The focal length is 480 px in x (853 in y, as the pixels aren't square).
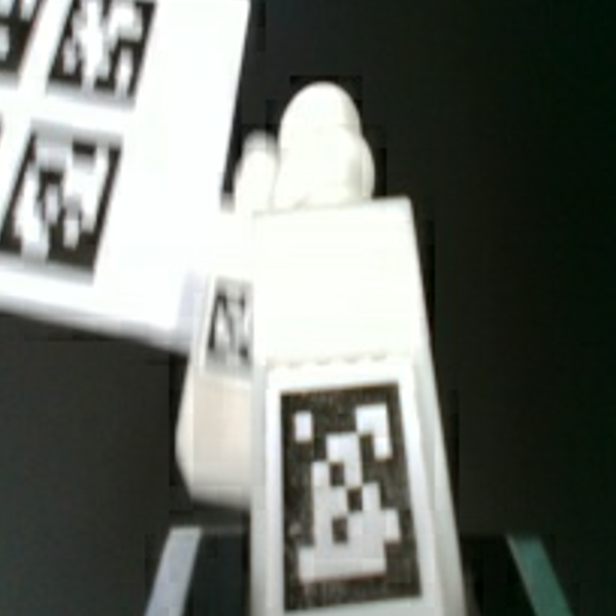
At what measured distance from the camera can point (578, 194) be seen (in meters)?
0.23

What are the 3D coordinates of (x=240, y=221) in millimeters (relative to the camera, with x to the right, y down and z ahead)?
(-28, -20, 196)

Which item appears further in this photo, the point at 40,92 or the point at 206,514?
the point at 40,92

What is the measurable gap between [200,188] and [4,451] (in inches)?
3.96

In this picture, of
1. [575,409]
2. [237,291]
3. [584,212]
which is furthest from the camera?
[584,212]

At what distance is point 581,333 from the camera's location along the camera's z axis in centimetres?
21.5

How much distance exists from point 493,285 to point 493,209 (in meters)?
0.02

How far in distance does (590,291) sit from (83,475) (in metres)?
0.23

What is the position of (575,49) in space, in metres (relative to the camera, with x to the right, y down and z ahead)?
(0.148, -0.081, 0.263)

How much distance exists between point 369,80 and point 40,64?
168mm

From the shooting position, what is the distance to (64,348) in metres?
0.20

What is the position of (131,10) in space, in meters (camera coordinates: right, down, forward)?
(-0.094, -0.089, 0.258)

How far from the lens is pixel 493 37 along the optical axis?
0.26 m

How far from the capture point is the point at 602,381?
209mm

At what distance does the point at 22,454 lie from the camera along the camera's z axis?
191 millimetres

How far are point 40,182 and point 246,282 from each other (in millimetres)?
113

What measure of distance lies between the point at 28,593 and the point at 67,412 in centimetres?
4.0

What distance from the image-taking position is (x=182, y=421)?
6.56 inches

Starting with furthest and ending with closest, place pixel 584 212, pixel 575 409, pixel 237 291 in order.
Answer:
pixel 584 212 > pixel 575 409 > pixel 237 291

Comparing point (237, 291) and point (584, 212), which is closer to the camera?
point (237, 291)

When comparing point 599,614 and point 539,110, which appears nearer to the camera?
point 599,614

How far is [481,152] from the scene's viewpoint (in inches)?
9.45

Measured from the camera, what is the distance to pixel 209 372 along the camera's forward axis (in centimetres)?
17.2
